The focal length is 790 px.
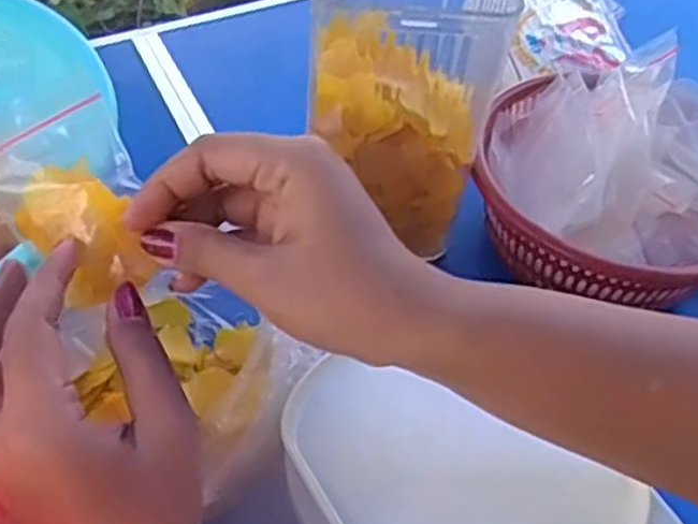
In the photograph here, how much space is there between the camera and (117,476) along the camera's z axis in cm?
27.3

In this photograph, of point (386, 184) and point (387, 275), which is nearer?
point (387, 275)

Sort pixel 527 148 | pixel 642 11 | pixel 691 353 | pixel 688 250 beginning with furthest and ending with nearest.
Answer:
pixel 642 11
pixel 527 148
pixel 688 250
pixel 691 353

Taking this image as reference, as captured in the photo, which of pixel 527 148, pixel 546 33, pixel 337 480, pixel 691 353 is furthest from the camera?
pixel 546 33

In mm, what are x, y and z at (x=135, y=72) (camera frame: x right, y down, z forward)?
(-166, -148, 607)

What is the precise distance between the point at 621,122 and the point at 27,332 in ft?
1.09

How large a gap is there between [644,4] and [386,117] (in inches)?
18.11

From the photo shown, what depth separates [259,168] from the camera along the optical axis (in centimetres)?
29.9

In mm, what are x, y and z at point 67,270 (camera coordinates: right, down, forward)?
(-109, 3, 301)

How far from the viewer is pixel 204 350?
17.52 inches

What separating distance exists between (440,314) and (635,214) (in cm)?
20.8

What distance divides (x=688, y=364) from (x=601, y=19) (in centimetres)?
41.7

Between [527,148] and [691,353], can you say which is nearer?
[691,353]

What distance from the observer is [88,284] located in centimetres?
32.1

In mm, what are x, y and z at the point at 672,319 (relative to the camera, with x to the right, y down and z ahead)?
(123, 22, 305)

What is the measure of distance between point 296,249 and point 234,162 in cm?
4.6

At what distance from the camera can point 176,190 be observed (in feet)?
1.03

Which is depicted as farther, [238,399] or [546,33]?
[546,33]

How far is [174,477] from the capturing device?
0.29 meters

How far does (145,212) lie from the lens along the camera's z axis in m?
0.32

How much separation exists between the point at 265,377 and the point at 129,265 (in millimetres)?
96

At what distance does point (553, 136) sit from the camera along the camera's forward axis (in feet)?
1.58

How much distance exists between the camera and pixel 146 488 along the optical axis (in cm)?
27.9
